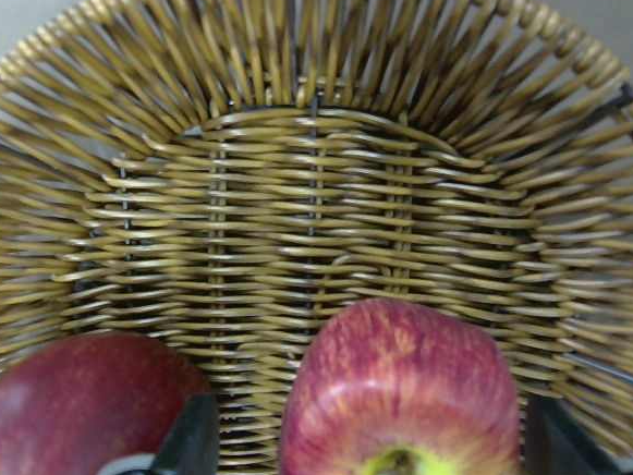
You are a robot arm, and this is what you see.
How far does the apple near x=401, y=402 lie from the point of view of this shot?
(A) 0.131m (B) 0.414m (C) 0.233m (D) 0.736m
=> A
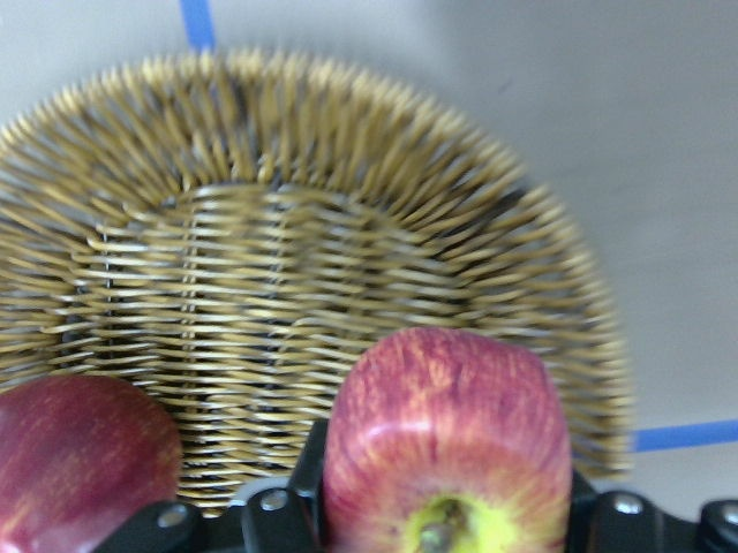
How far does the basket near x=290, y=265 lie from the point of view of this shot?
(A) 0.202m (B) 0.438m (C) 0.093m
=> A
